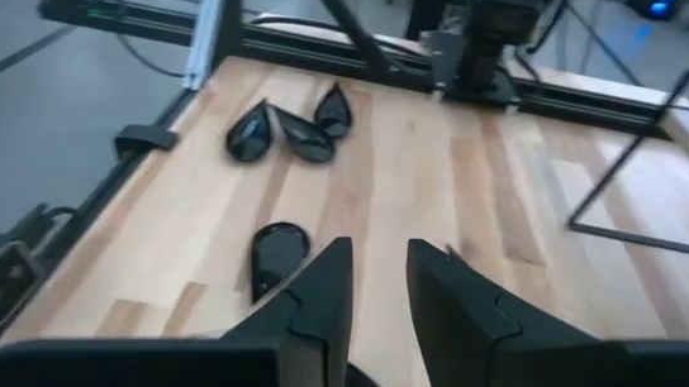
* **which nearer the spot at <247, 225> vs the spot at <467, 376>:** the spot at <467, 376>
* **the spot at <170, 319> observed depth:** 29.9 cm
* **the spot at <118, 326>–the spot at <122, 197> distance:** 13.5 cm
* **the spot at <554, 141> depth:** 54.7 cm
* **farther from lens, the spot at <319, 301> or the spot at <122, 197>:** the spot at <122, 197>
